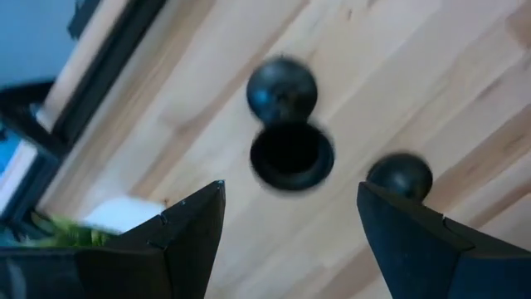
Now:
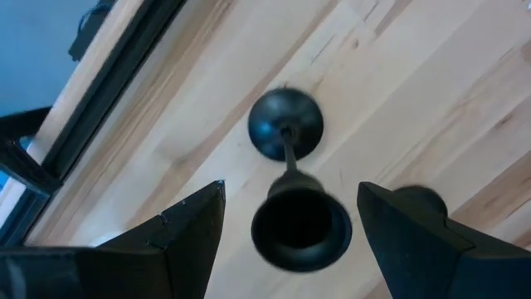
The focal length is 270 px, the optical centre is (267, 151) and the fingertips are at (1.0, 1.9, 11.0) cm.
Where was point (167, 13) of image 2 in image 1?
out of view
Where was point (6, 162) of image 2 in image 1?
[17, 125]
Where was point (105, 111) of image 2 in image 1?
[109, 83]
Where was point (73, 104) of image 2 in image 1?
[78, 75]
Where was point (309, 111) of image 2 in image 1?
[304, 81]
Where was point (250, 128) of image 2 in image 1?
[248, 96]
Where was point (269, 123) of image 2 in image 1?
[266, 90]
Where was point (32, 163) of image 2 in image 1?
[42, 128]
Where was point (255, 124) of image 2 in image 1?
[254, 92]
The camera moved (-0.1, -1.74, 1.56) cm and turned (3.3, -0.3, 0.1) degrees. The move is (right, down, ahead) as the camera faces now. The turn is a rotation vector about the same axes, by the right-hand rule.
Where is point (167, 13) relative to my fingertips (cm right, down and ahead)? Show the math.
Same point in image 1: out of view, so can't triangulate
Estimated depth ≈ 21.9 cm
Right of the camera ≈ -8.2 cm
Down from the camera ≈ -11.4 cm
Offset = (right, down, depth) − fingertips = (-8.2, -11.4, 21.9) − (1.0, 1.9, 11.0) = (-9.2, -13.3, 10.9) cm
Is that point where the fingertips would close? no
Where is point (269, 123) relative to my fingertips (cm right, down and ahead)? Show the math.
Same point in image 1: (266, 90)
Lens distortion: small
With the camera's turn undone = (266, 90) rotated by (-3.3, 0.3, -0.1) degrees = (267, 106)
Parallax in y = 106 − 123 = -17 px
Pixels from centre = 106 − 151 = -45 px
Depth = (focal length × move down − pixels from centre × move ahead) / parallax = (270 × (-1.74) − (-45) × 1.56) / (-17) = (-469.8 − (-70.2)) / (-17) = -399.6 / (-17) = 23.5 cm
Right of the camera = (x − centre x) × depth / focal length = (269 − 267) × 23.5 / 270 = 0.2 cm
Down from the camera = (y − centre y) × depth / focal length = (123 − 151) × 23.5 / 270 = -2.4 cm
Offset = (right, down, depth) − fingertips = (0.2, -2.4, 23.5) − (1.0, 1.9, 11.0) = (-0.8, -4.3, 12.5) cm
Is that point where the fingertips would close? no
